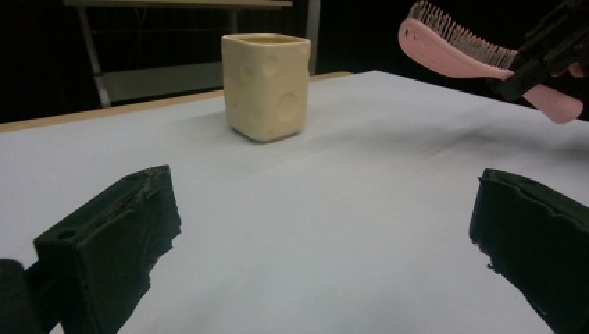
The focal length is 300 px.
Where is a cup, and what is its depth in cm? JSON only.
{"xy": [264, 57], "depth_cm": 30.2}
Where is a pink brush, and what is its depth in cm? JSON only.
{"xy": [436, 42], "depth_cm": 30.6}
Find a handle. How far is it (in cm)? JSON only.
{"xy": [561, 107], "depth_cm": 32.6}
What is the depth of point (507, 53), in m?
0.32
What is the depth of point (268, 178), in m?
0.29
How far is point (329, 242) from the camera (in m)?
0.22
